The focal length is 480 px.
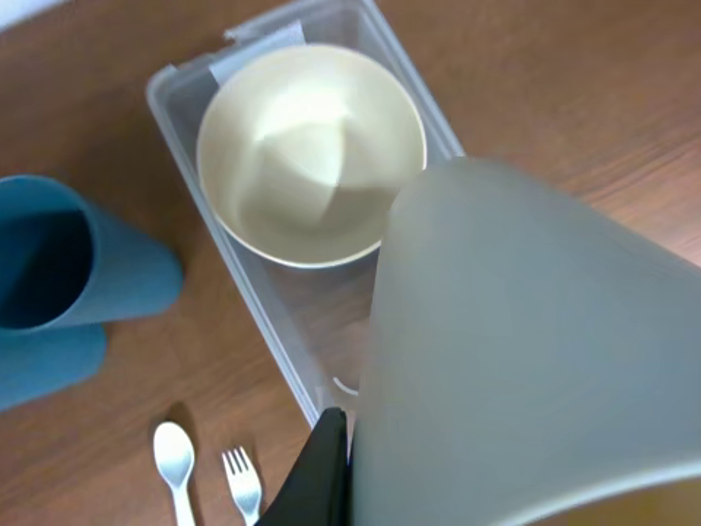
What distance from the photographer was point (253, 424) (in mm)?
420

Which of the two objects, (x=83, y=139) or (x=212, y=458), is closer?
(x=212, y=458)

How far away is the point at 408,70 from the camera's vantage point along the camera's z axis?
35.0cm

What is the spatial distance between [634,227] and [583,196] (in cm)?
5.4

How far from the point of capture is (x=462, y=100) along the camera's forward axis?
0.450 m

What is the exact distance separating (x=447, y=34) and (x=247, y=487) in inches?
18.03

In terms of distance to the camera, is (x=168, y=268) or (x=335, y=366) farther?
(x=335, y=366)

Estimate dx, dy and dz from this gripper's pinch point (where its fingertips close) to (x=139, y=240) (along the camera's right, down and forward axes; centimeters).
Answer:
(-15.3, -5.0, 24.9)

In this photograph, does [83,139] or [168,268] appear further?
[83,139]

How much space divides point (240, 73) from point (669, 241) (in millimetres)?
405

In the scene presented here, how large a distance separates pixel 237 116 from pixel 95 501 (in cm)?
35.3

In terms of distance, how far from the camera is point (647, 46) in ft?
1.490

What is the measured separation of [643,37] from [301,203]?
373mm

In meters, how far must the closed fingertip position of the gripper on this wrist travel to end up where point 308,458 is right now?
0.024

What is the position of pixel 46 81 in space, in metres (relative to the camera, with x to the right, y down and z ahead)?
(-0.293, -0.175, 0.458)

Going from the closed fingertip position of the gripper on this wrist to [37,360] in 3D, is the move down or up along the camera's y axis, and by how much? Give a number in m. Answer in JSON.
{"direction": "down", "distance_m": 0.031}

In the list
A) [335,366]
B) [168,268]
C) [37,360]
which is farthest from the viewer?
[335,366]

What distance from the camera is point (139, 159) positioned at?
44.8cm

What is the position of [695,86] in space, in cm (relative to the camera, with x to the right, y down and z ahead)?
(33.5, -17.1, 44.9)

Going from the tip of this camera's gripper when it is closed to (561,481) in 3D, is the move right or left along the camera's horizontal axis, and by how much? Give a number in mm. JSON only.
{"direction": "right", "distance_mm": 21}

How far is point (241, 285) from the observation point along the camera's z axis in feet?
1.110

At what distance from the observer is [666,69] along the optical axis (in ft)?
1.481

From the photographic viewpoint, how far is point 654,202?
0.437 metres

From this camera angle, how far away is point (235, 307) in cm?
43.1

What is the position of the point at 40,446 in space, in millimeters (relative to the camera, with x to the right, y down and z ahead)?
(-274, 162, 420)

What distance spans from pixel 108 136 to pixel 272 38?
201 millimetres

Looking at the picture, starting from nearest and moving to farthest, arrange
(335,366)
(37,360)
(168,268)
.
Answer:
(37,360) < (168,268) < (335,366)
